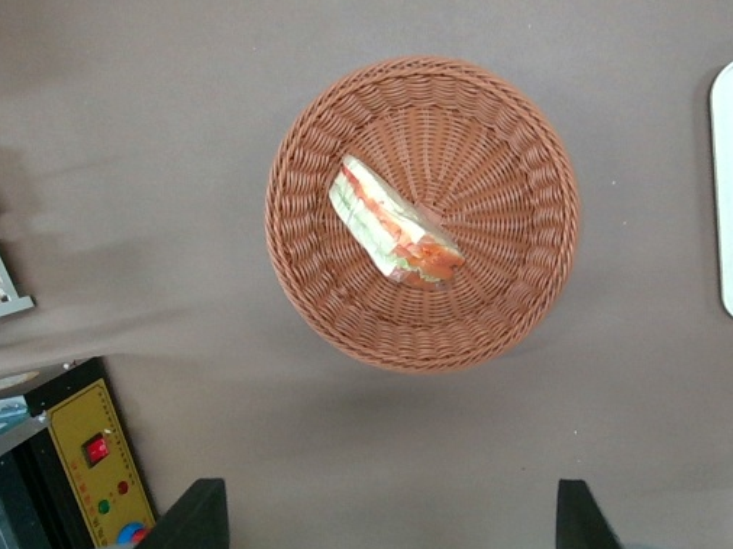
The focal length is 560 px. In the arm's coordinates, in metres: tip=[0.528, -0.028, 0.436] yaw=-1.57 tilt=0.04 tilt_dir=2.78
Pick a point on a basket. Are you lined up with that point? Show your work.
Basket: at (452, 135)
Spot straight below the gripper: (430, 274)
Offset right in the picture ≈ 0.024 m
Offset up in the picture ≈ 0.139 m
Picture right, in the arm's axes = (cos(yaw), sin(yaw)) = (cos(-1.57), sin(-1.57)) = (0.001, -1.000)
Picture up, in the arm's axes = (-sin(yaw), cos(yaw)) = (1.000, 0.001)
Move = offset right × picture right + offset up × picture up = 0.024 × (0.001, -1.000) + 0.139 × (1.000, 0.001) = (0.139, -0.024) m
Target = tip + move = (0.528, -0.028) + (0.139, -0.024) = (0.667, -0.052) m
Length of the move = √(0.139² + (-0.024)²) = 0.141 m
Lined up (within 0.02 m)? 0.141 ≥ 0.02, so no
